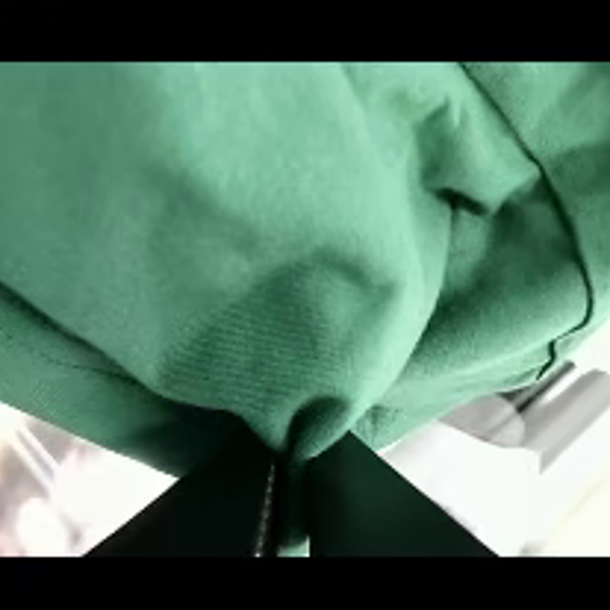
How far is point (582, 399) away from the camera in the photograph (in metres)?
0.383

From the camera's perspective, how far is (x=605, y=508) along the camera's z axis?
444 millimetres

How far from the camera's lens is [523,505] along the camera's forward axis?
0.366 meters

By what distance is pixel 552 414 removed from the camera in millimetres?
373

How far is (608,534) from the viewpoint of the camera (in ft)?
1.489

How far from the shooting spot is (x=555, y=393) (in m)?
0.373

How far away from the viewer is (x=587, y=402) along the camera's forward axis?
38.5cm

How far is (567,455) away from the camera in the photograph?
0.381 meters

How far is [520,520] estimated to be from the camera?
0.367 m
